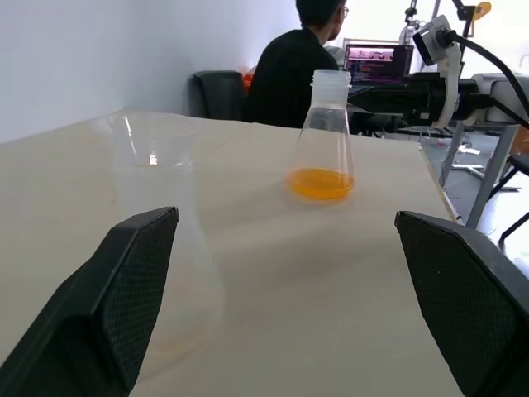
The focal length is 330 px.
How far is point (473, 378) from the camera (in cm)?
6.6
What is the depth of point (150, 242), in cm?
7.8
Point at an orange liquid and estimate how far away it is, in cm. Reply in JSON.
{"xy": [324, 184], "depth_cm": 38.3}
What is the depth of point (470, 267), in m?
0.07
